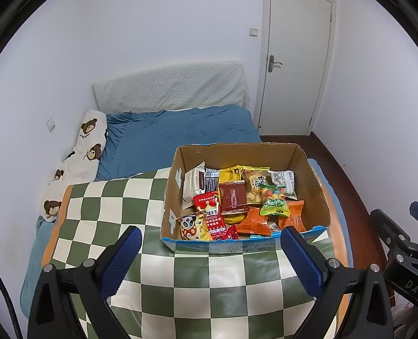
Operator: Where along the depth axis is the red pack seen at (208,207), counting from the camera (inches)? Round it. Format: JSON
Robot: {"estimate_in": 14}
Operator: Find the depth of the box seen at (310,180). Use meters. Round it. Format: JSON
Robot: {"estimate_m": 0.35}
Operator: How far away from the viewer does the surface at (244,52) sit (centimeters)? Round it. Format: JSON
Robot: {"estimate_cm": 125}
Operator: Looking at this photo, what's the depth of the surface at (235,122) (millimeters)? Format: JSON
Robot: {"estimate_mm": 1243}
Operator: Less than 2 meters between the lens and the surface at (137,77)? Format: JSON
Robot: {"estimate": true}
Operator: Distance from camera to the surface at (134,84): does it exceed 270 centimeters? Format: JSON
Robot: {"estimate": false}
